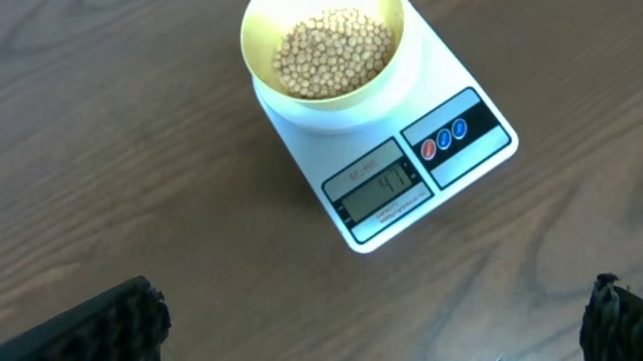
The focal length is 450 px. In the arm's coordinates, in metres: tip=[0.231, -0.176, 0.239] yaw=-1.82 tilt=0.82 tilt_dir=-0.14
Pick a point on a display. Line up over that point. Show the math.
Display: pixel (392, 181)
Where the gripper would land: (416, 318)
Error right in the picture ~ -0.015 m
Error up in the picture ~ 0.097 m
Picture right, in the arm's axes = (cos(yaw), sin(yaw)) = (cos(-1.82), sin(-1.82)) = (-0.247, -0.969)
Picture up, in the arm's axes = (-sin(yaw), cos(yaw)) = (0.969, -0.247)
Move = error right * picture right + error up * picture up = -0.015 * (-0.247, -0.969) + 0.097 * (0.969, -0.247) = (0.098, -0.009) m
New position = tip + move = (0.231, -0.176) + (0.098, -0.009) = (0.329, -0.185) m
Length of the move = sqrt(0.098**2 + (-0.009)**2) = 0.098 m
Lined up to begin with (within 0.02 m)? 0.098 >= 0.02, so no
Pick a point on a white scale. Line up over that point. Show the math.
White scale: pixel (389, 154)
Where the gripper would land: (416, 318)
Error right in the picture ~ -0.017 m
Error up in the picture ~ 0.119 m
Picture right, in the arm's axes = (cos(yaw), sin(yaw)) = (cos(-1.82), sin(-1.82)) = (-0.247, -0.969)
Picture up, in the arm's axes = (-sin(yaw), cos(yaw)) = (0.969, -0.247)
Move = error right * picture right + error up * picture up = -0.017 * (-0.247, -0.969) + 0.119 * (0.969, -0.247) = (0.120, -0.013) m
New position = tip + move = (0.231, -0.176) + (0.120, -0.013) = (0.351, -0.189) m
Length of the move = sqrt(0.120**2 + (-0.013)**2) = 0.121 m
Lined up to begin with (within 0.02 m)? 0.121 >= 0.02, so no
